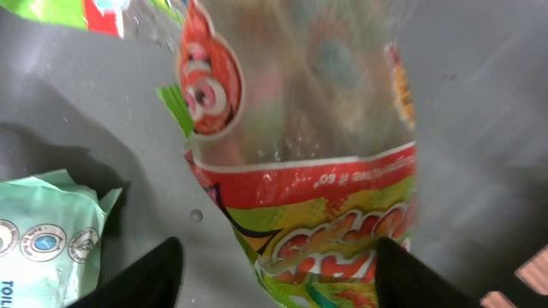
1. Give me the depth of the mint-green packet @ (54, 212).
A) 0.116 m
B) 0.074 m
C) 0.048 m
A
